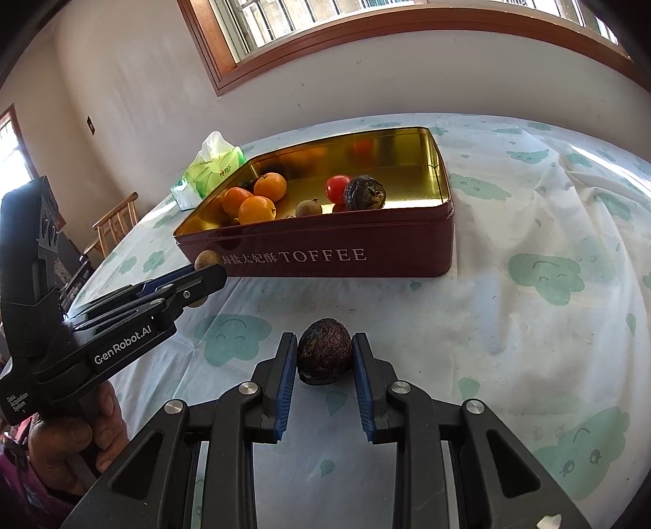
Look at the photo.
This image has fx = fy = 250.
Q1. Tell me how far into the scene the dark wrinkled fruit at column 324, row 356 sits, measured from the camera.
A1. 10.5 cm

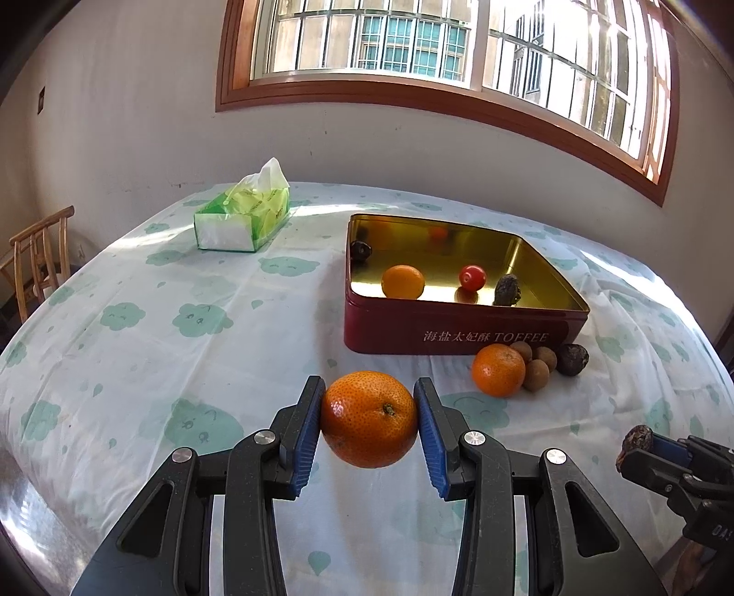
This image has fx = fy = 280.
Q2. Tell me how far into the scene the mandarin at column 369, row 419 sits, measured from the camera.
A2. 9.6 cm

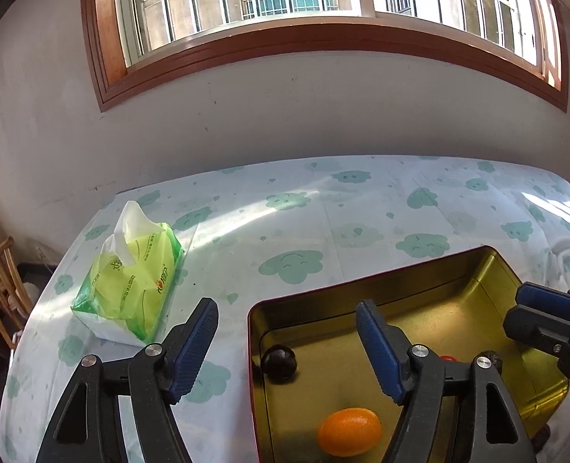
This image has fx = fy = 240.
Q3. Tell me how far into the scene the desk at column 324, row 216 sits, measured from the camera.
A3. 31.2 cm

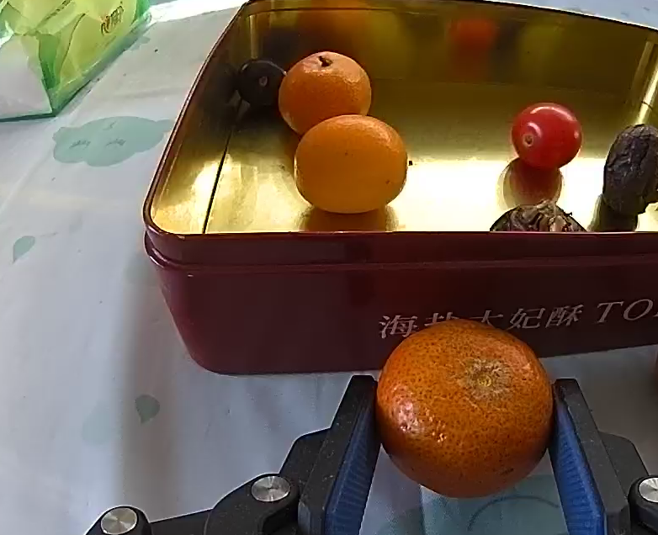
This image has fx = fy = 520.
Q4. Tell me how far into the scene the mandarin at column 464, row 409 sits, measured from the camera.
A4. 9.8 cm

